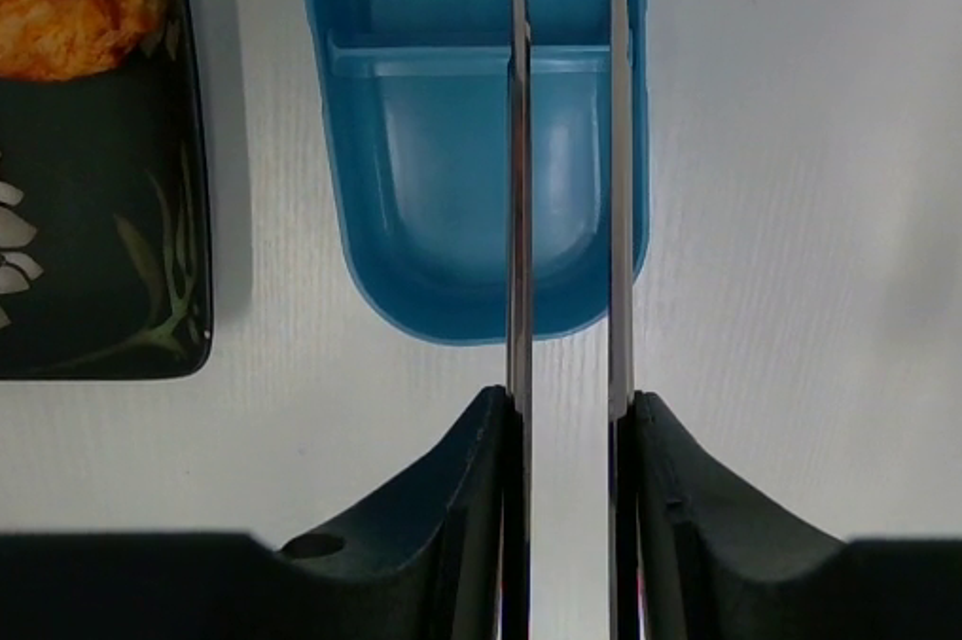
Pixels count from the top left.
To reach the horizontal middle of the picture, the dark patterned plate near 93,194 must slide right.
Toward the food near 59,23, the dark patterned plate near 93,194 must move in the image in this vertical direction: up.
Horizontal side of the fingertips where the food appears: left
